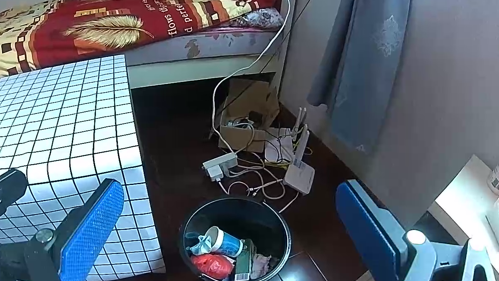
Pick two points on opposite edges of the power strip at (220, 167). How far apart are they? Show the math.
Actual size ≈ 12.6 cm
Edge pixels: (207, 173), (237, 161)
Size in the image = sqrt((237 - 207)^2 + (173 - 161)^2) = 32 px
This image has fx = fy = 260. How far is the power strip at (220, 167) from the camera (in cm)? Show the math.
Depth = focal length * actual size / size in the image = 260 * 12.6 / 32 = 102.4 cm
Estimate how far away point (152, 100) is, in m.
1.391
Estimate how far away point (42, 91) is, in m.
0.576
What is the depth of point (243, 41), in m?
1.056
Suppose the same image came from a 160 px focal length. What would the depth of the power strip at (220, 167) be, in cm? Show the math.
Depth = focal length * actual size / size in the image = 160 * 12.6 / 32 = 63.0 cm
